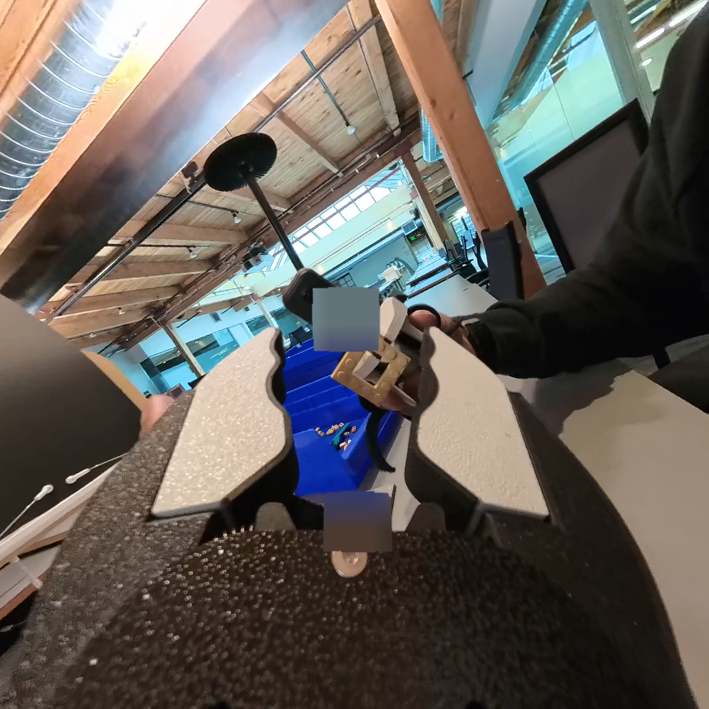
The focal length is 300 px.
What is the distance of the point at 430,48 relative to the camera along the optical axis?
4.489 ft

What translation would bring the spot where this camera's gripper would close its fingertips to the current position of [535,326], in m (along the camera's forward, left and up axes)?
(0.173, -0.193, 0.018)

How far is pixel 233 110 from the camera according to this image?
1908 millimetres

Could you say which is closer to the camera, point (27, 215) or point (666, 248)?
point (666, 248)

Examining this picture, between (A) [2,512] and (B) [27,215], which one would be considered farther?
(B) [27,215]

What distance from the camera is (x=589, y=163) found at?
27.01 inches

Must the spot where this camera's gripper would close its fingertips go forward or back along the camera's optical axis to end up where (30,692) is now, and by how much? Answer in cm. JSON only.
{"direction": "back", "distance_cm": 10.4}

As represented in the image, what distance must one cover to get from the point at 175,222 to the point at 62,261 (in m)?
2.548

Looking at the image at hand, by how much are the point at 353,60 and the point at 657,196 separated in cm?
461.3

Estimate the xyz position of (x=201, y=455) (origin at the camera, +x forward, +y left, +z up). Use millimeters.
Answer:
(70, 36, -24)

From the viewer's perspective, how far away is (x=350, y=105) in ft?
13.975

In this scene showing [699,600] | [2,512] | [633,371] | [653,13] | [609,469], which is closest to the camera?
[699,600]

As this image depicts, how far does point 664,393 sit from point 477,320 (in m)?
0.175

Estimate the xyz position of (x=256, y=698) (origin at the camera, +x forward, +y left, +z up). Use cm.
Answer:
(3.6, 1.2, -4.2)

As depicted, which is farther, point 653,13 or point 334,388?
point 653,13

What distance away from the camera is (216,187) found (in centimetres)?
161.5

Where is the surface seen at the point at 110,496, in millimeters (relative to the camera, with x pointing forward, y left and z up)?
(62, 51, -29)

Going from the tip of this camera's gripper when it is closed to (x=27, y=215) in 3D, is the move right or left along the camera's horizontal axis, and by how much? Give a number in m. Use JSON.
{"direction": "left", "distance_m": 2.638}

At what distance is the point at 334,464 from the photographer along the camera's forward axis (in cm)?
36.2

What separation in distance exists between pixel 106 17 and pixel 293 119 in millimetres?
3082

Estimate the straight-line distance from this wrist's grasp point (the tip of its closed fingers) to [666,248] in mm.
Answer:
349

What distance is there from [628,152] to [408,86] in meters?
5.028

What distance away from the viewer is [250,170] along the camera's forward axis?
1593 mm

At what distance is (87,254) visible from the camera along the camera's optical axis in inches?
98.50

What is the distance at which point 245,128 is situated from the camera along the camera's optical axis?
3.405m

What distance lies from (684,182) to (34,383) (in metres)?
0.829

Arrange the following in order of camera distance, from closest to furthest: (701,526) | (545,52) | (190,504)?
(190,504)
(701,526)
(545,52)
